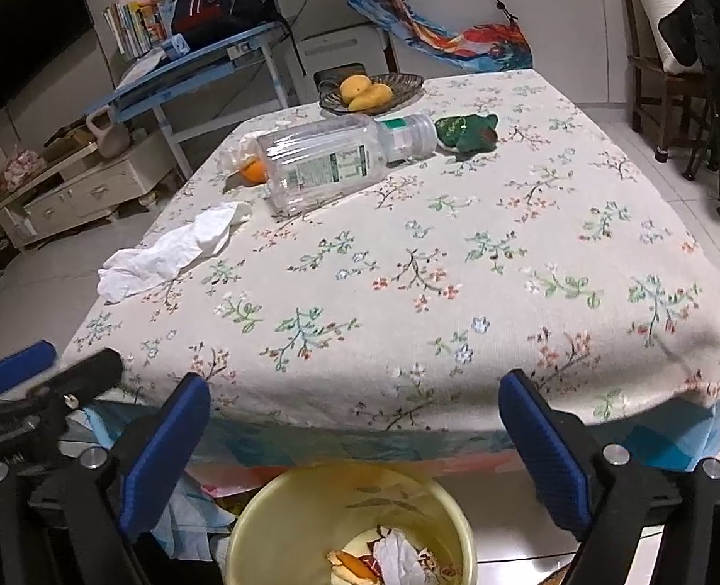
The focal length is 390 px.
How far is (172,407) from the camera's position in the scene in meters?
0.09

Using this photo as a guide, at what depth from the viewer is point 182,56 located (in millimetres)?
969

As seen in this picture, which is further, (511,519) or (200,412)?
(511,519)

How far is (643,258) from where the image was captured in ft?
0.60

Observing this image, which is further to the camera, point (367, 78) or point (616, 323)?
point (367, 78)

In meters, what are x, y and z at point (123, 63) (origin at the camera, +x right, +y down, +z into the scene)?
(-1.188, -1.133, 1.413)

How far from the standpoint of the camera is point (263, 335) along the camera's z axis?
226mm

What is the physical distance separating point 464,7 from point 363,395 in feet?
4.25

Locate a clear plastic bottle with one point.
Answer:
(336, 160)

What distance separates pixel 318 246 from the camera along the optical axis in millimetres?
284

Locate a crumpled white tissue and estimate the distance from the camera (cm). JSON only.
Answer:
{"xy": [172, 254], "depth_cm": 29.8}

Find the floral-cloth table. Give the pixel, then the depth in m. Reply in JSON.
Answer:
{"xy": [418, 292], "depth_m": 0.220}

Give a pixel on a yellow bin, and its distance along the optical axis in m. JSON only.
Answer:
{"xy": [292, 506], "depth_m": 0.352}

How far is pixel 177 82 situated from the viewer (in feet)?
3.50

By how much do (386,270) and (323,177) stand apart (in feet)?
0.37

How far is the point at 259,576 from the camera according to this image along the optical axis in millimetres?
300

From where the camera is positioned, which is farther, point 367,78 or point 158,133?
point 158,133

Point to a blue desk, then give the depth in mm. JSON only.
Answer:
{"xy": [204, 65], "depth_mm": 1051}

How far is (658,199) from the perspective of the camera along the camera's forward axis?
0.21m

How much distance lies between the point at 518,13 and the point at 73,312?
1.92 m

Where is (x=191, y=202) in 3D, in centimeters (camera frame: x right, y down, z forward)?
(-19.6, -10.4, 41.2)

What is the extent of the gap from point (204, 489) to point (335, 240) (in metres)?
0.34

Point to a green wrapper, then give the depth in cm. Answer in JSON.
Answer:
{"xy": [465, 134], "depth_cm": 32.1}
